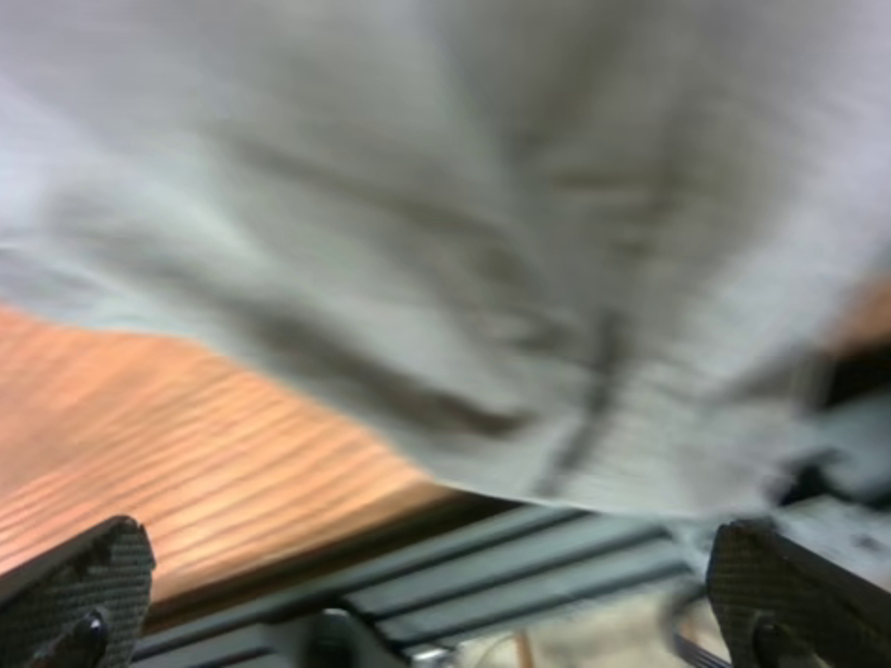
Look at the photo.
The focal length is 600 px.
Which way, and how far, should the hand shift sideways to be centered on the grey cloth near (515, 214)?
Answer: 2.4 cm right
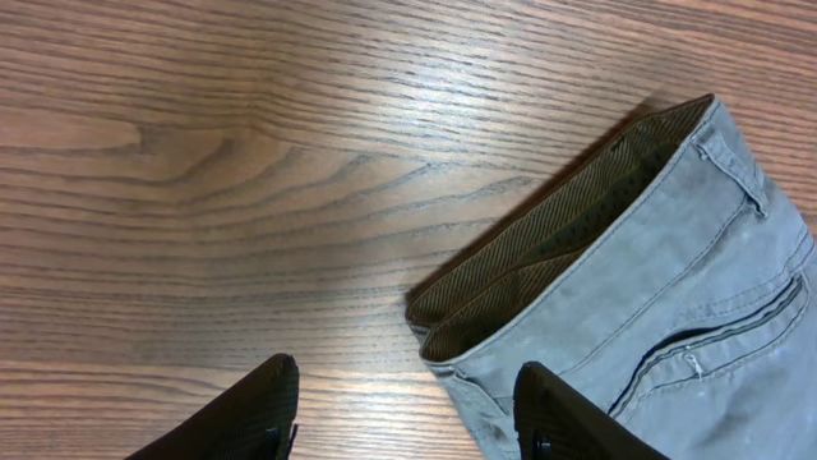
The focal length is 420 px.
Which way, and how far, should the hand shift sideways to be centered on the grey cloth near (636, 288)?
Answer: 12.1 cm right
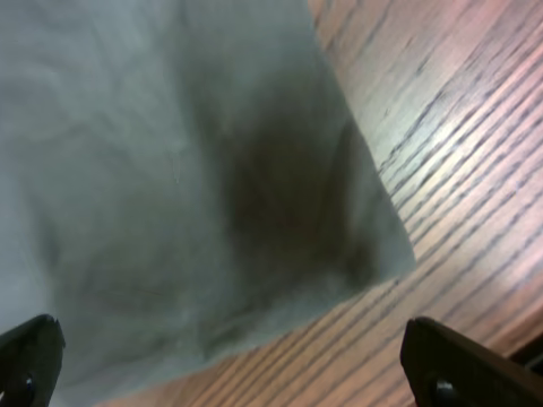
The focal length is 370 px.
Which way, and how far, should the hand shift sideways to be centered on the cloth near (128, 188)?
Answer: 3.3 cm left
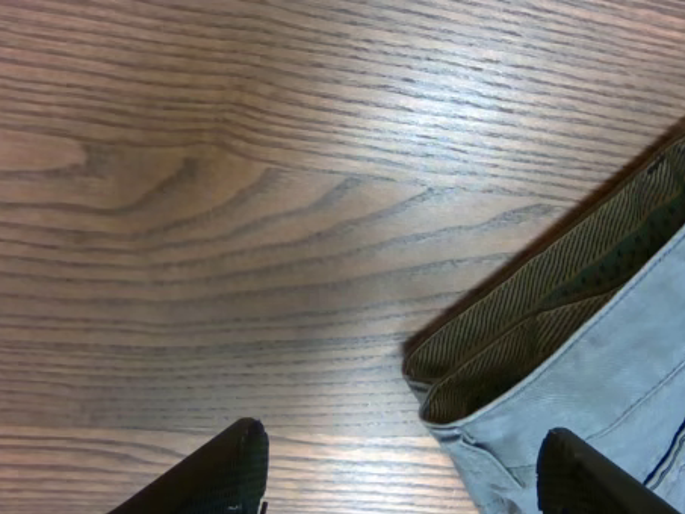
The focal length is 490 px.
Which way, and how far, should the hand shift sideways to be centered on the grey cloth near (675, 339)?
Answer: 12.3 cm right
